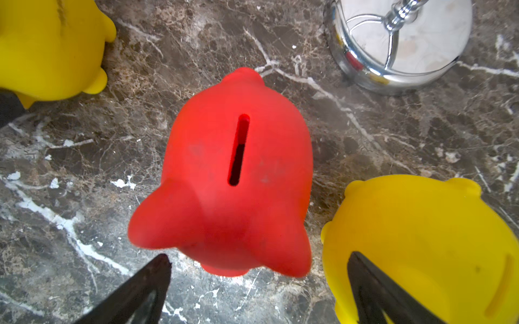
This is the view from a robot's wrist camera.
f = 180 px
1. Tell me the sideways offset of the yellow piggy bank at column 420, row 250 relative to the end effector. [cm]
Right: 8.6 centimeters.
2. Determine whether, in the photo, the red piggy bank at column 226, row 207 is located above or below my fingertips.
Above.
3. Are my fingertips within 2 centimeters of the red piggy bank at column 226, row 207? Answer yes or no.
No.
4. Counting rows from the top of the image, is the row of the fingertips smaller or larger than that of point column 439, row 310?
Smaller.
